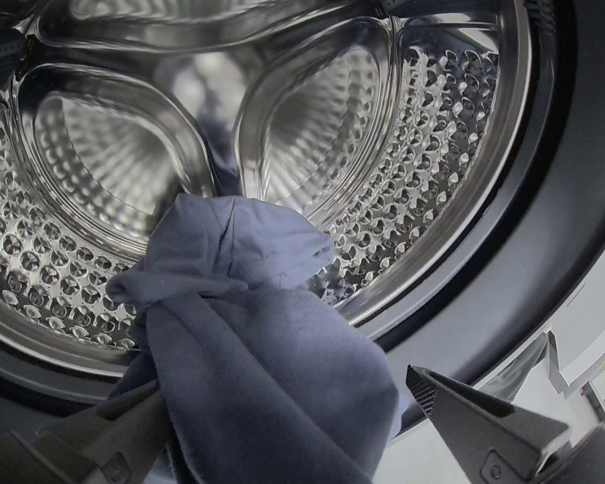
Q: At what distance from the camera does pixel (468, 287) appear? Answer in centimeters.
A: 10.4 centimeters.
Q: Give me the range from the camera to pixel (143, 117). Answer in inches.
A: 7.1 inches.
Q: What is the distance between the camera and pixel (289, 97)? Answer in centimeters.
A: 22.7 centimeters.
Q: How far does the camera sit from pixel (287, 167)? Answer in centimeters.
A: 28.5 centimeters.
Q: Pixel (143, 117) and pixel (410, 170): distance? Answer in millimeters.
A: 330 millimeters.
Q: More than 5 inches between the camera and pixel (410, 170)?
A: Yes.
